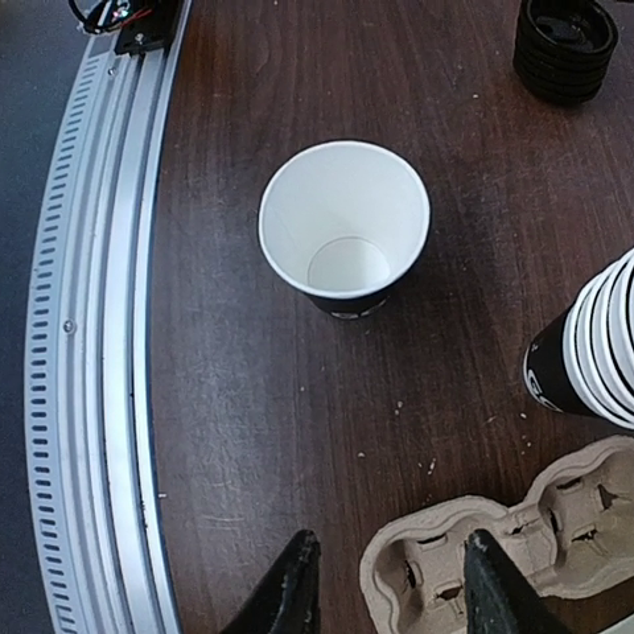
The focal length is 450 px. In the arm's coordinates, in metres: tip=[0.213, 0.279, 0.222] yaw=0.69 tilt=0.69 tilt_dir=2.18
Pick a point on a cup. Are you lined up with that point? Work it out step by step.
Cup: pixel (345, 208)
Spot straight below the gripper: (372, 475)
Error right in the image ~ -0.018 m
Error up in the image ~ 0.173 m
Image right, in the arm's axes = (cos(yaw), sin(yaw)) = (cos(0.69), sin(0.69)) = (0.771, 0.637)
Image up, in the arm's axes = (-sin(yaw), cos(yaw)) = (-0.637, 0.771)
Move = error right * image right + error up * image up = -0.018 * (0.771, 0.637) + 0.173 * (-0.637, 0.771) = (-0.124, 0.122) m
Target = tip + move = (0.213, 0.279) + (-0.124, 0.122) = (0.089, 0.401) m
Length of the move = sqrt((-0.124)**2 + 0.122**2) = 0.174 m
Lined up (within 0.02 m)? 0.174 >= 0.02, so no
